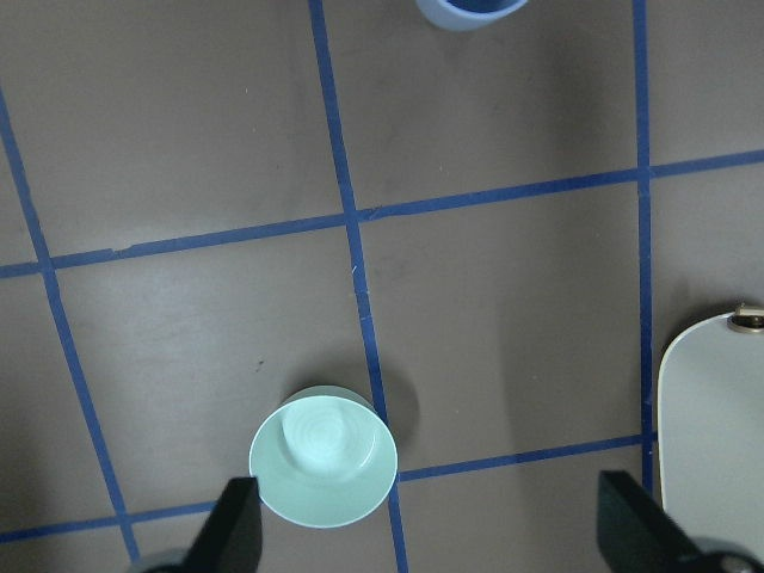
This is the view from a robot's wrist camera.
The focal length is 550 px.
[request] does the gripper need to shift right to line up with the mint-green bowl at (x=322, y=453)
[reply] Nope
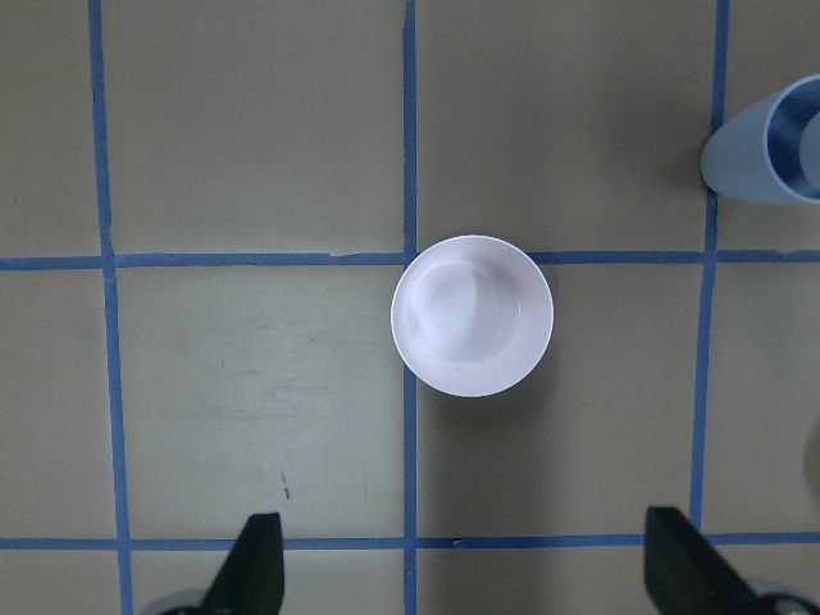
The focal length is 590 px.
[request] does the gripper need to shift right to line up with the cup at (x=470, y=313)
[reply] Yep
